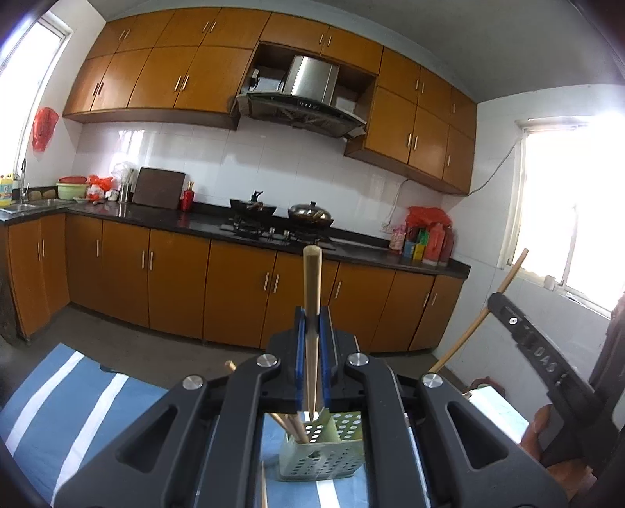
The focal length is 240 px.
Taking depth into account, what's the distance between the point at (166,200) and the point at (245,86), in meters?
Straight line: 1.02 meters.
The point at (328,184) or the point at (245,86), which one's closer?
The point at (245,86) is nearer the lens.
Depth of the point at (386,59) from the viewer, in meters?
The depth is 1.35 meters.
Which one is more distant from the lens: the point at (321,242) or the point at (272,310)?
That's the point at (321,242).
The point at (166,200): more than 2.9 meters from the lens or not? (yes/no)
no
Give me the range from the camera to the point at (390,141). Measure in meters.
It's 1.53 meters away.
